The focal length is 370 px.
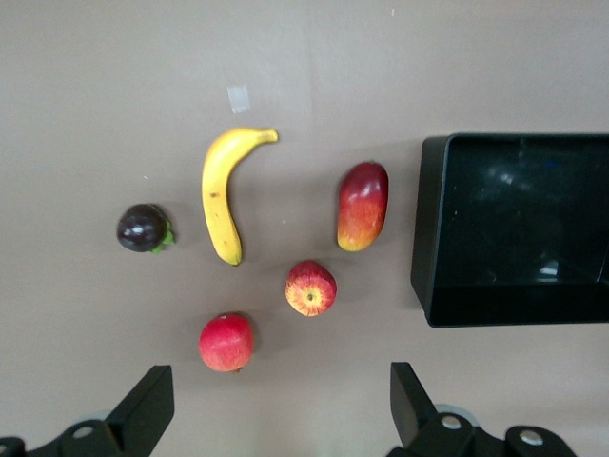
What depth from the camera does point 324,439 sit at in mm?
640

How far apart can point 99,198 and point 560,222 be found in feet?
2.148

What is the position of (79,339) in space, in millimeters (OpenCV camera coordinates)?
(-348, 163, 557)

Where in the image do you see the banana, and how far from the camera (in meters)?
[222, 196], 0.467 meters

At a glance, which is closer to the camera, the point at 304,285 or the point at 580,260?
the point at 304,285

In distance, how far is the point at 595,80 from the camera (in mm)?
479

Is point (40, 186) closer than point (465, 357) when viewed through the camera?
Yes

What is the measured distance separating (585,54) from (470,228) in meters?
0.260

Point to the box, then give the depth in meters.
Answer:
[514, 310], 0.493 meters

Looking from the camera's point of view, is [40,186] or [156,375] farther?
[40,186]

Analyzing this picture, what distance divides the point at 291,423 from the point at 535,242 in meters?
0.486

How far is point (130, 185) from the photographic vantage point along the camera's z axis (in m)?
0.491

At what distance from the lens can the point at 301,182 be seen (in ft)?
1.646

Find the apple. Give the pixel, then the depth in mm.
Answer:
(309, 288), 482 mm

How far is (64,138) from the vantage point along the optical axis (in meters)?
0.469

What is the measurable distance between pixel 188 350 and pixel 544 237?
0.566m

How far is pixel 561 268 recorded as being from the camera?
1.834ft

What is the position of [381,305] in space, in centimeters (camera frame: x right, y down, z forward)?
(11.3, 11.1, 56.5)

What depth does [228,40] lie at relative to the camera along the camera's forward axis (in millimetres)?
444

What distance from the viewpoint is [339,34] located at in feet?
1.469
